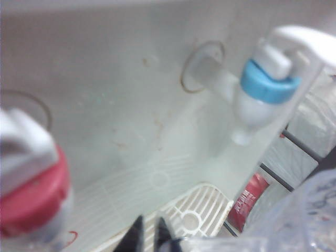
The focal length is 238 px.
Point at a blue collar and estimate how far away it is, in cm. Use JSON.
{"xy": [270, 81], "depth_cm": 9.8}
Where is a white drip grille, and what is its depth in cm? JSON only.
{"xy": [194, 215], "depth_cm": 24.9}
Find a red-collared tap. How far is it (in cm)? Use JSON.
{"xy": [32, 194], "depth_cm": 5.5}
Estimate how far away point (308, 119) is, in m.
0.414
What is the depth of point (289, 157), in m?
0.447
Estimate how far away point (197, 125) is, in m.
0.180
